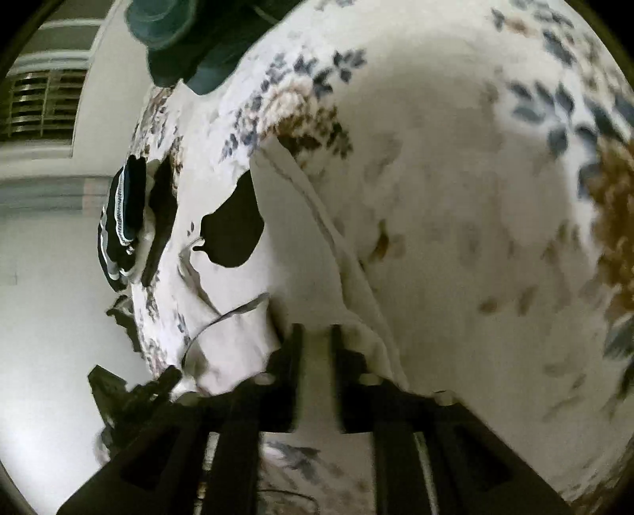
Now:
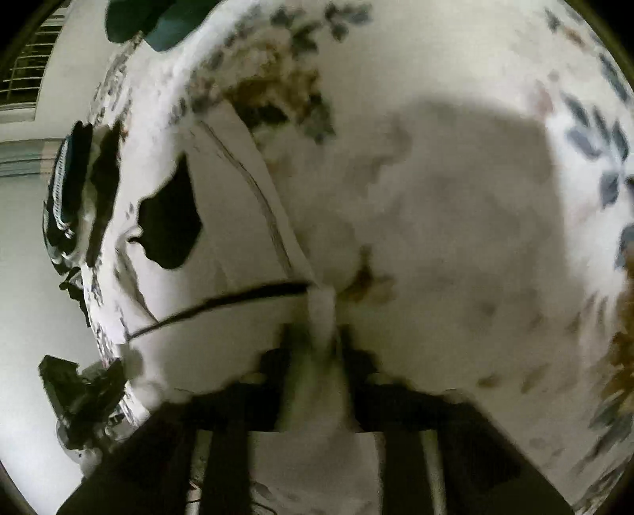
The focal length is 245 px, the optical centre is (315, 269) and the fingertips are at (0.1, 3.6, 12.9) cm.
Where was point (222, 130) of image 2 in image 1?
[275, 154]
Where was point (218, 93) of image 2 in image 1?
[263, 128]
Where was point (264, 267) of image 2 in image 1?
[314, 249]
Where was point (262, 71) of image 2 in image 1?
[296, 110]
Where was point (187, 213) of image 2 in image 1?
[249, 221]
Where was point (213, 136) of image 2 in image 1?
[268, 159]
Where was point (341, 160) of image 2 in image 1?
[360, 166]
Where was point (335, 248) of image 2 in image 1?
[363, 226]
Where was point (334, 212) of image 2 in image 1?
[359, 202]
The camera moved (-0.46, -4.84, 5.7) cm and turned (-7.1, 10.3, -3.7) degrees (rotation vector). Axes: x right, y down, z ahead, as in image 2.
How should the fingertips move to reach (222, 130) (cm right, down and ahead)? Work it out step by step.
Match in image 1: (275, 154)
Lens distortion: too large to triangulate
Estimated depth: about 18.0 cm
Right of the camera: about -8.2 cm
Down from the camera: about -12.4 cm
From the fingertips = (right, down, depth) - fingertips = (-8.2, -12.4, 18.0) - (0.1, 3.6, 12.9) = (-8.3, -16.0, 5.1) cm
Would the fingertips close on that exact spot? no
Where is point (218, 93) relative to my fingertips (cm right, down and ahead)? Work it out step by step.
Match in image 1: (263, 128)
Lens distortion: too large to triangulate
Estimated depth: about 18.0 cm
Right of the camera: about -9.5 cm
Down from the camera: about -17.4 cm
From the fingertips = (right, down, depth) - fingertips = (-9.5, -17.4, 18.0) - (0.1, 3.6, 12.9) = (-9.6, -21.0, 5.1) cm
Would the fingertips close on that exact spot? no
